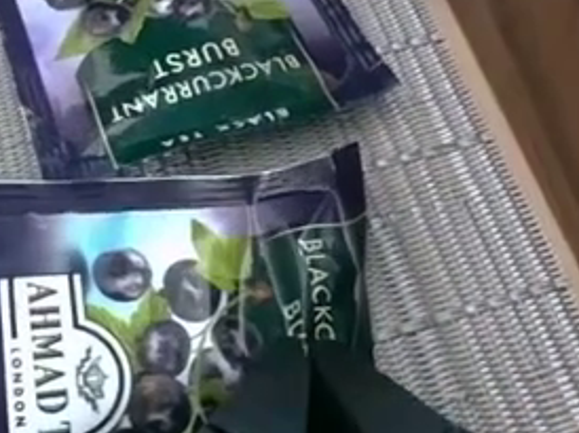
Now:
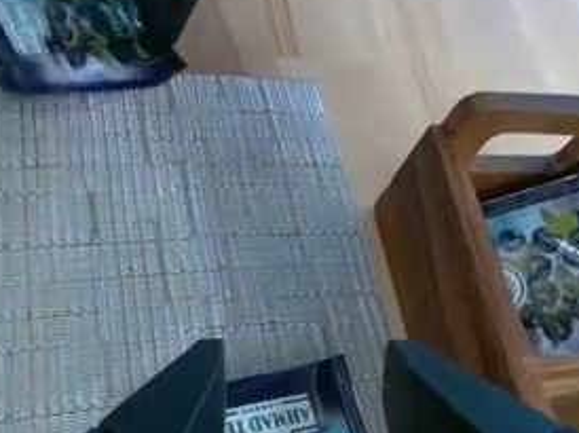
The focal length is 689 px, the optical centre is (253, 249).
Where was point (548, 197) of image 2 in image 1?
out of view
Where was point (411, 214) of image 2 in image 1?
out of view
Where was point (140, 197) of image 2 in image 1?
out of view
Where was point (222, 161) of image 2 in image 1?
out of view
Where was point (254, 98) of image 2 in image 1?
out of view
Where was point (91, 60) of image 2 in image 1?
out of view
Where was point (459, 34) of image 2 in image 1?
out of view
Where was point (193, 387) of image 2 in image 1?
on the gripper
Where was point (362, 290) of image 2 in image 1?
out of view
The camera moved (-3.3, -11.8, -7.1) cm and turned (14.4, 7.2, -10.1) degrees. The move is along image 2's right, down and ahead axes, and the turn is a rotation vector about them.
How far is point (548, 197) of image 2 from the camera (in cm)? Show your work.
In image 1: out of view, so can't triangulate
Estimated depth ≈ 23.3 cm
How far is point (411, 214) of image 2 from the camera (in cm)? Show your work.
In image 1: out of view, so can't triangulate
Estimated depth ≈ 23.4 cm
